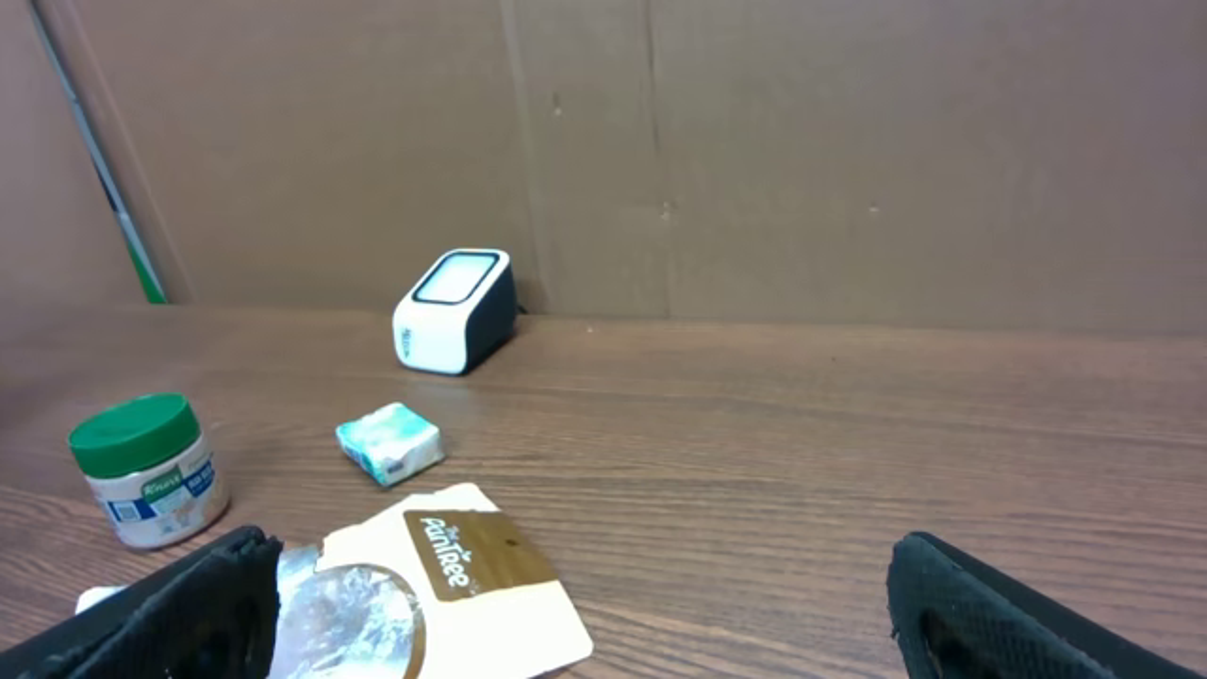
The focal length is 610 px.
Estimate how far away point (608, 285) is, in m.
0.667
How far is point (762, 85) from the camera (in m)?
0.528
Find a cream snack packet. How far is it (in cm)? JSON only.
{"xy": [429, 600], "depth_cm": 28.9}
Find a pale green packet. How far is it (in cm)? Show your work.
Location: (387, 440)
Edge pixels: (355, 459), (433, 425)
Apparent span = sqrt((433 - 355)^2 + (459 - 425)^2) = 85 px
Actual span: about 5.8 cm
Distance = focal length * actual span / apparent span = 610 * 5.8 / 85 = 41.6 cm
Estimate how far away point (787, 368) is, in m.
0.527
